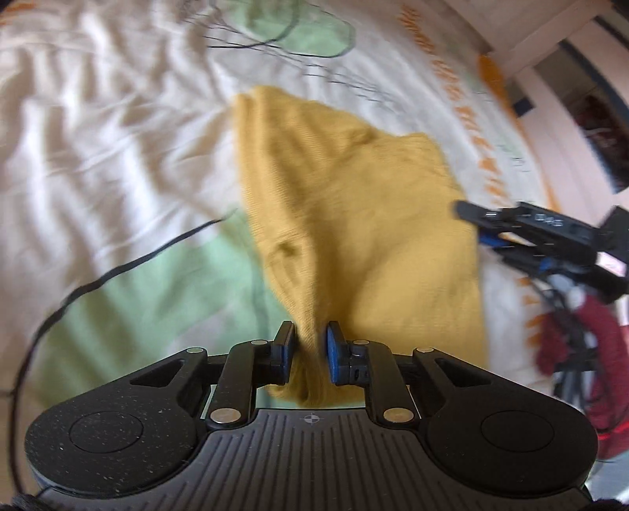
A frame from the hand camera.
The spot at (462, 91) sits 543 mm from the camera.
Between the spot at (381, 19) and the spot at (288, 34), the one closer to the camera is the spot at (288, 34).
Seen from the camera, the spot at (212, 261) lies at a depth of 148 mm.
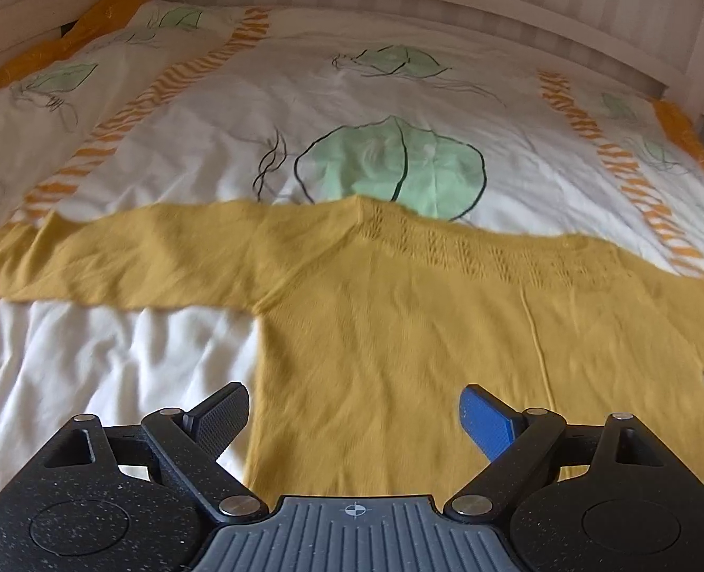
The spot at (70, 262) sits 283 mm from the camera.
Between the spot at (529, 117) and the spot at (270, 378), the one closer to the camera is the spot at (270, 378).
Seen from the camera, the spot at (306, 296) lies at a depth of 296 mm.
